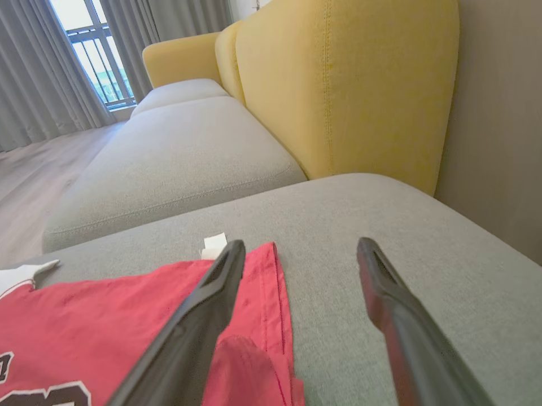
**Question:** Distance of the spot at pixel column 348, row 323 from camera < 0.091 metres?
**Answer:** no

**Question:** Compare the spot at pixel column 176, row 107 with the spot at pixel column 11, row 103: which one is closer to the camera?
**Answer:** spot at pixel column 176, row 107

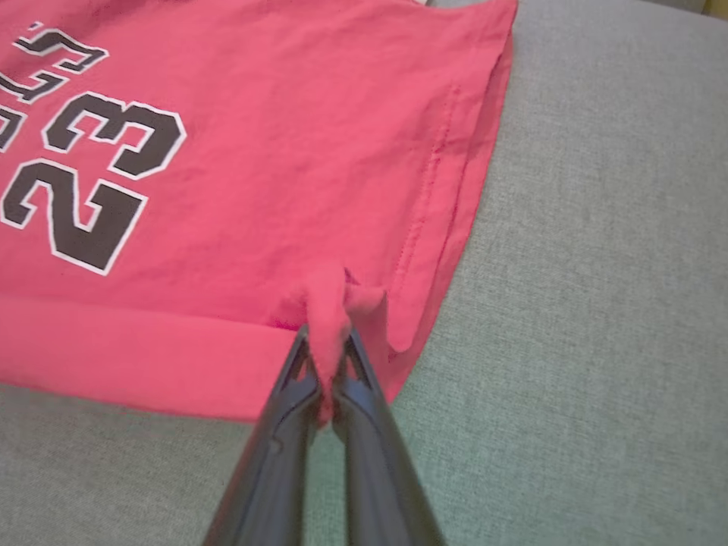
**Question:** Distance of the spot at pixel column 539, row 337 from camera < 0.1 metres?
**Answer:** no

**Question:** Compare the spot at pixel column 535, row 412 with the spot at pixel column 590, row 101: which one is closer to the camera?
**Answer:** spot at pixel column 535, row 412

